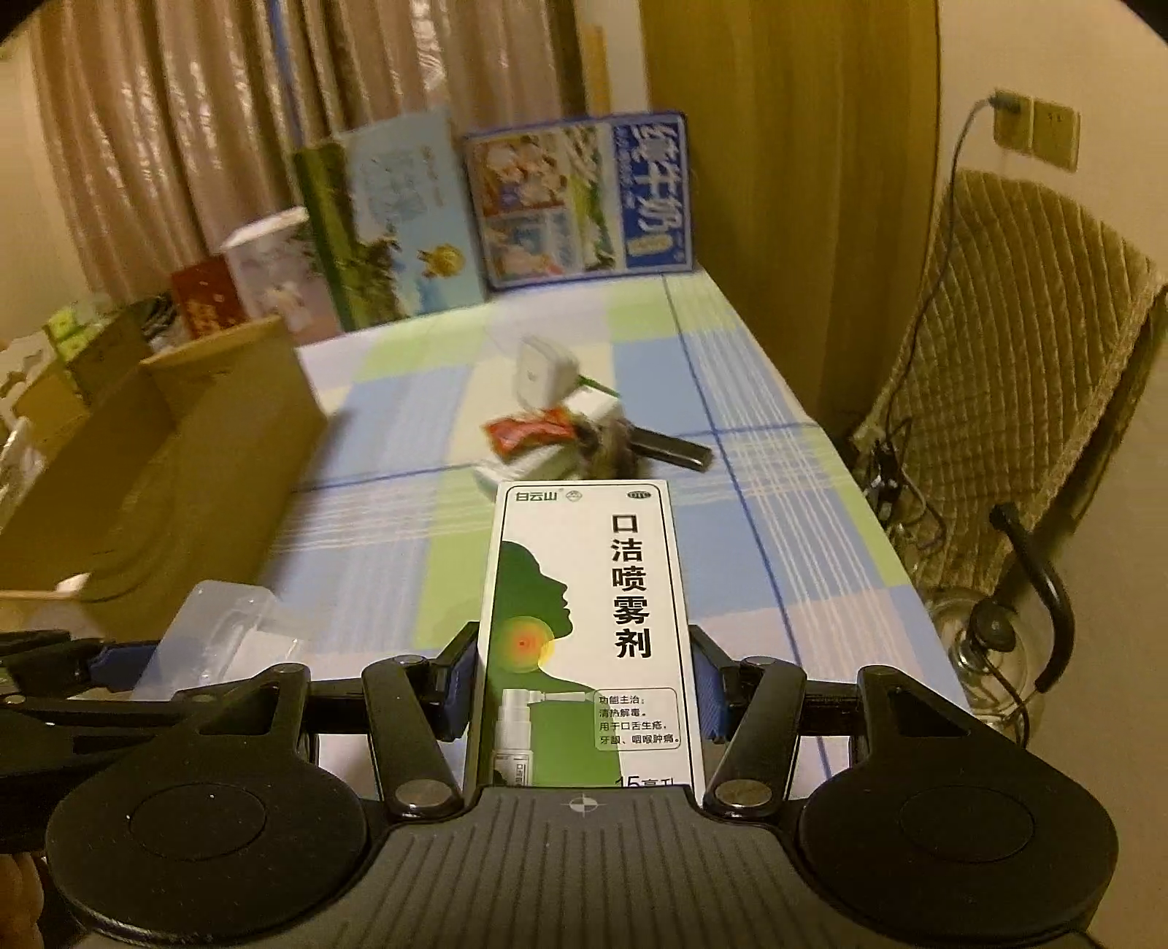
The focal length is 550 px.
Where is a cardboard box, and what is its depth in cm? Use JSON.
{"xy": [585, 696], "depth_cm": 11.4}
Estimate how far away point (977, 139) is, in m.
0.54
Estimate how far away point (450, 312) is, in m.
0.69
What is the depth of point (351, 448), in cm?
48.8
